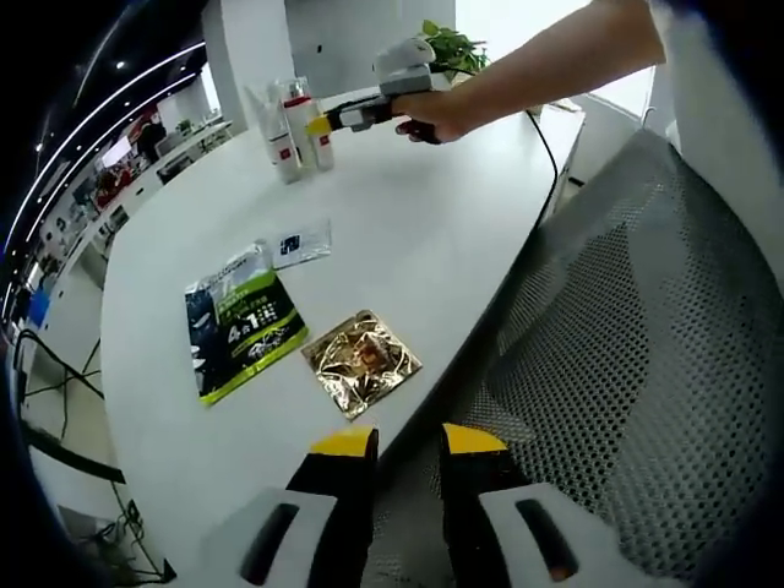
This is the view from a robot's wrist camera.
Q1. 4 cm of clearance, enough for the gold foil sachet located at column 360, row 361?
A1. No

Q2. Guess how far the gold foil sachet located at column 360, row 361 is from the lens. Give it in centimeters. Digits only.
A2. 17

